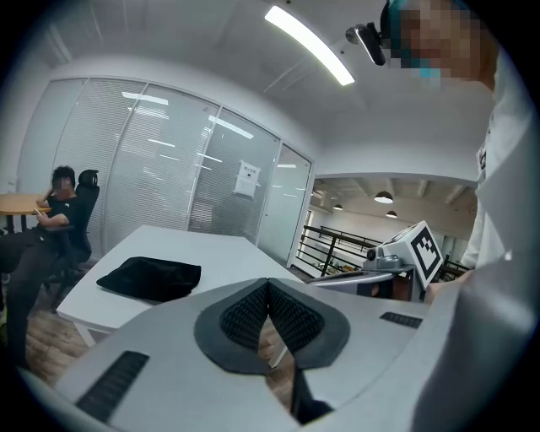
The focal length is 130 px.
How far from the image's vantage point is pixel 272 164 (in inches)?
75.31

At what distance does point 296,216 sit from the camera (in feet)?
7.90

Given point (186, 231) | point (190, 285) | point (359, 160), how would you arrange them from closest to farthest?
1. point (190, 285)
2. point (186, 231)
3. point (359, 160)

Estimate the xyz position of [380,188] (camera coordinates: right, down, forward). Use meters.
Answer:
(3.496, -0.864, 3.196)

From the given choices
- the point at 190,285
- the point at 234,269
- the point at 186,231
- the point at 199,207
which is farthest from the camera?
the point at 199,207

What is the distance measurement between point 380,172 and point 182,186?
271.5 centimetres

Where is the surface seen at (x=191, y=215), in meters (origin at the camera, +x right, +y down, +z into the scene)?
(-0.932, -0.006, 1.400)

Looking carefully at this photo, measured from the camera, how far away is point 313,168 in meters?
2.46

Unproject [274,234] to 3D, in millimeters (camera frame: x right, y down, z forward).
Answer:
(106, 312, 2169)

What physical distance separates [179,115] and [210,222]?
1.40 meters

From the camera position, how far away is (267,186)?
1.93m

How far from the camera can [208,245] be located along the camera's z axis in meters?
0.85

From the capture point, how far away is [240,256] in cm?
79.3

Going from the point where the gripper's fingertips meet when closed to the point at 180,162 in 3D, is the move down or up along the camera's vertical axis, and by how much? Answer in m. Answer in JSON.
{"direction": "up", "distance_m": 0.669}

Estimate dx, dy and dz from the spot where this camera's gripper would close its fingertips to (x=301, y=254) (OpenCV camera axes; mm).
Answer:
(753, 829, 2697)

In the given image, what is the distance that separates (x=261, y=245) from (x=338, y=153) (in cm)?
225.6

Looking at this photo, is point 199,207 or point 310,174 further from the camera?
point 310,174

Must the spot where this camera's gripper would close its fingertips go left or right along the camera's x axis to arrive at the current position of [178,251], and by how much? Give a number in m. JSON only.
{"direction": "left", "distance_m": 0.520}

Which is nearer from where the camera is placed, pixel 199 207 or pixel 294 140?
pixel 199 207

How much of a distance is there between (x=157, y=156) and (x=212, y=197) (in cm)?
80.5

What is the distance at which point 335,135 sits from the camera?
2.28 m

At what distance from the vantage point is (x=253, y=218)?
74.20 inches

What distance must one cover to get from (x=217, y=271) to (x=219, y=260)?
0.12 m

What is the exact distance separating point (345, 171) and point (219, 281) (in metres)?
2.45

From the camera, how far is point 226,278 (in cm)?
51.7

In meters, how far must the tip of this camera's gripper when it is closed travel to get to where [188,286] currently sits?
0.40

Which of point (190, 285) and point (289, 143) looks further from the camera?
point (289, 143)
